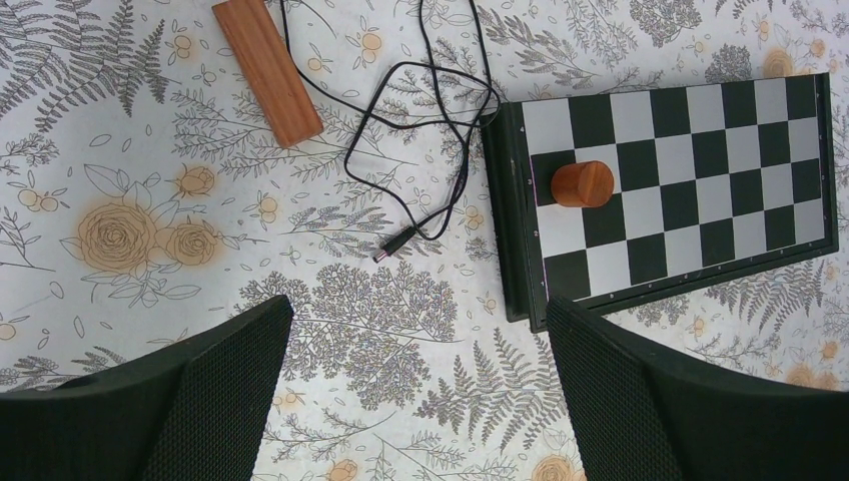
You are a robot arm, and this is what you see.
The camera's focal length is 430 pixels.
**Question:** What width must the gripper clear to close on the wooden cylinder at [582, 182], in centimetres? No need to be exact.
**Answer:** 4 centimetres wide.

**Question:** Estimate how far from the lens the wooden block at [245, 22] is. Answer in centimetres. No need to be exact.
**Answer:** Maybe 26 centimetres.

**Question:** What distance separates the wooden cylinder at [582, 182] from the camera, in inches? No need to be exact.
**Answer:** Its depth is about 11 inches.

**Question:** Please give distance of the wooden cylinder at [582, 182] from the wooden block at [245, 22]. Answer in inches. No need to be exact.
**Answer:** My estimate is 9 inches.

